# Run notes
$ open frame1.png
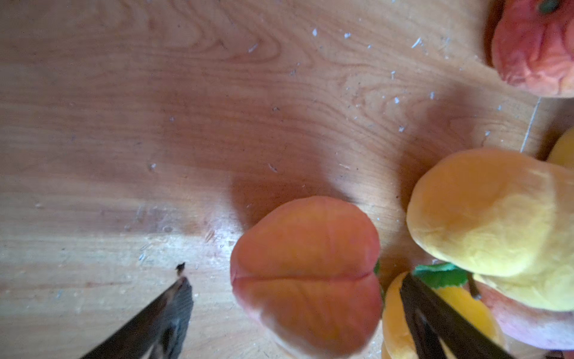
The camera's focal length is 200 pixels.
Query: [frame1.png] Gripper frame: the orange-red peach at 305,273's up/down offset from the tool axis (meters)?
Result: 0.023 m up
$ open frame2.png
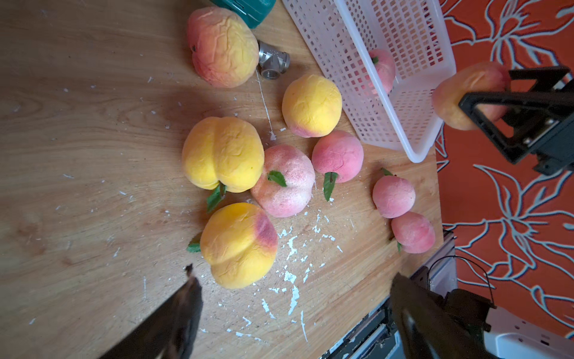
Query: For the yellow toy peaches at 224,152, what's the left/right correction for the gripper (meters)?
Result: 0.058 m left
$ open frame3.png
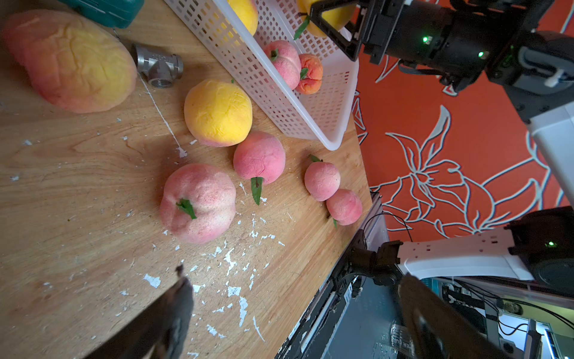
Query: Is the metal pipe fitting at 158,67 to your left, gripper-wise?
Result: Yes
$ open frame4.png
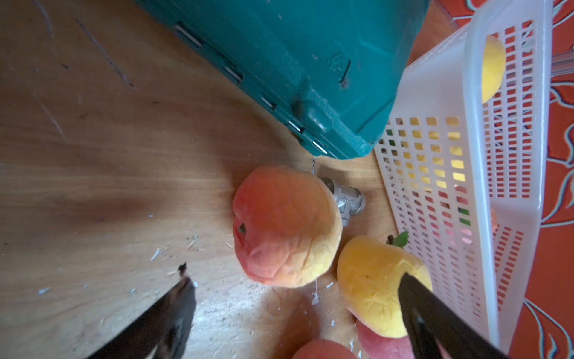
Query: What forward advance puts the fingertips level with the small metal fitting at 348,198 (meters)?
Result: 0.095 m
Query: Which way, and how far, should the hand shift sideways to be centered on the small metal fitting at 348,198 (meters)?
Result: 0.055 m right
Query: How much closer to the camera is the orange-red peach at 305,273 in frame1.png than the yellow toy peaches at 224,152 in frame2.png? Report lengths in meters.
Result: 0.101 m
